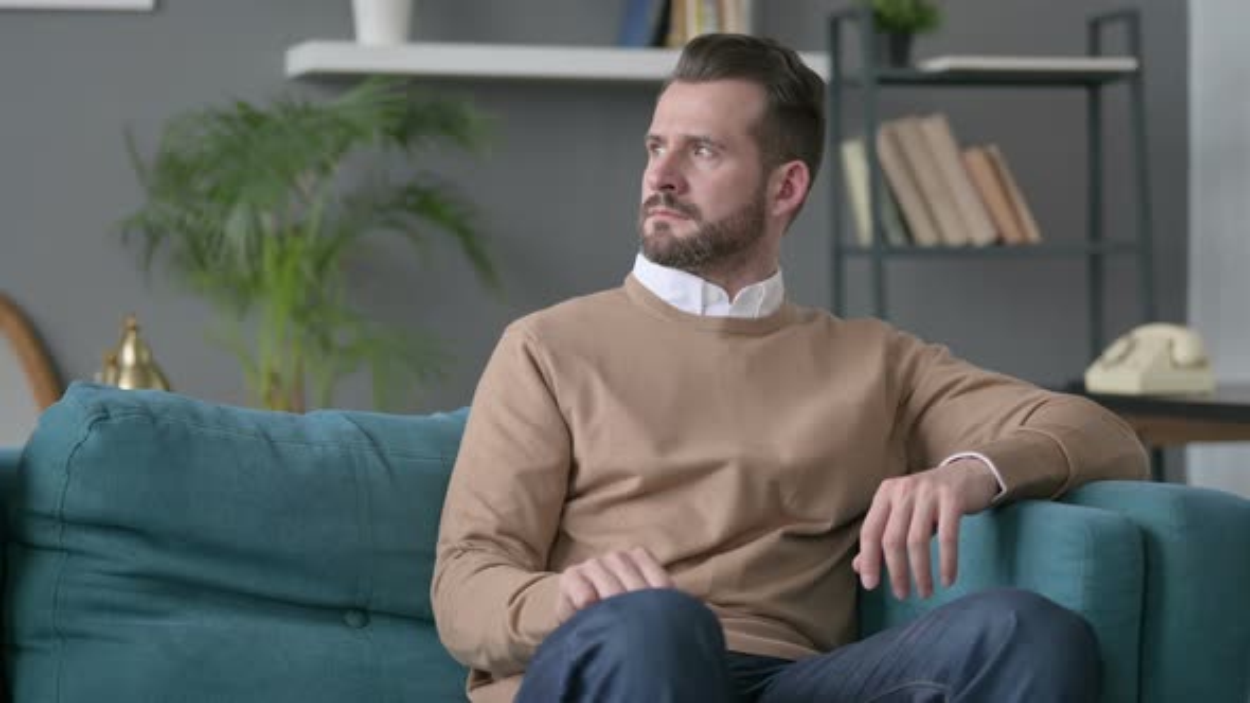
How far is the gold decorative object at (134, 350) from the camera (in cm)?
337.9
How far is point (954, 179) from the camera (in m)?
4.117
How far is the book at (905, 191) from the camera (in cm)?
412.1
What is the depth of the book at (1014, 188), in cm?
415.6
